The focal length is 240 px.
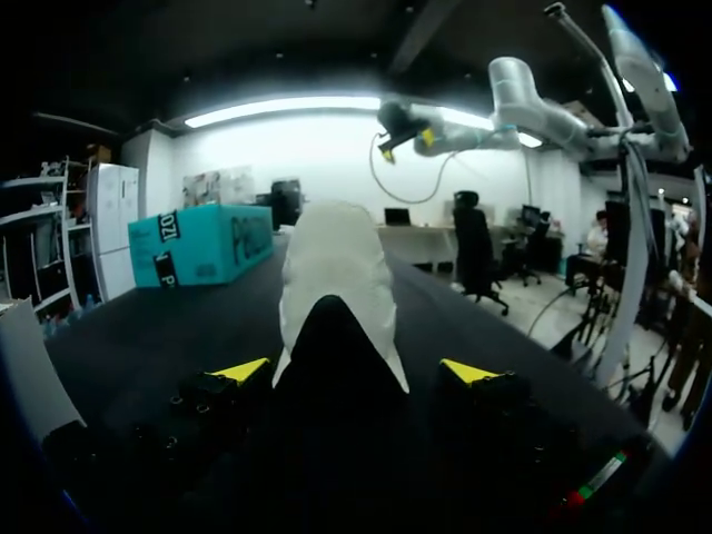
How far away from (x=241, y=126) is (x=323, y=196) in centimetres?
174.2

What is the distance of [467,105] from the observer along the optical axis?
8.595ft

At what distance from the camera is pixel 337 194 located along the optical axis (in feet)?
10.183

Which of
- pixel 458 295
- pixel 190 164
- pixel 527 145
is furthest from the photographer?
pixel 527 145

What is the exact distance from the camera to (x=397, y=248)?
3511 mm

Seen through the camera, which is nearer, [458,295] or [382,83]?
[458,295]

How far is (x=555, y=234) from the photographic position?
3193 millimetres

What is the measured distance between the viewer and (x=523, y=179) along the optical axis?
11.181ft

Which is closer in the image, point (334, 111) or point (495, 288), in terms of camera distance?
point (495, 288)

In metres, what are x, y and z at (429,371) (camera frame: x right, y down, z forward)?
(0.057, 0.076, 0.165)

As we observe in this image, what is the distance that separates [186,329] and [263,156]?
3.349m

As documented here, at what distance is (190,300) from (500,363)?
0.422 m

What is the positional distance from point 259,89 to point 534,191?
5208 mm

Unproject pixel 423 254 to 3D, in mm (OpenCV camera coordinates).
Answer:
(1040, -295, 3571)

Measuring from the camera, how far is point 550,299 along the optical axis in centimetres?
213.4

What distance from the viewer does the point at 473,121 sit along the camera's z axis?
2.792 m

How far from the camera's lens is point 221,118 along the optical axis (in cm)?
238.7

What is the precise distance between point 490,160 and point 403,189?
1.798m

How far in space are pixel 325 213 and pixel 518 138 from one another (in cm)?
100.5

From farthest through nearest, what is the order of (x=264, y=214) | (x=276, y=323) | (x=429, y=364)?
1. (x=264, y=214)
2. (x=276, y=323)
3. (x=429, y=364)

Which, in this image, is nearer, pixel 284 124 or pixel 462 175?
pixel 284 124

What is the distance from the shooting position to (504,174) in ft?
10.951

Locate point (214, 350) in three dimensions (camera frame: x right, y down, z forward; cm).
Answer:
(-13.7, 7.5, 18.7)
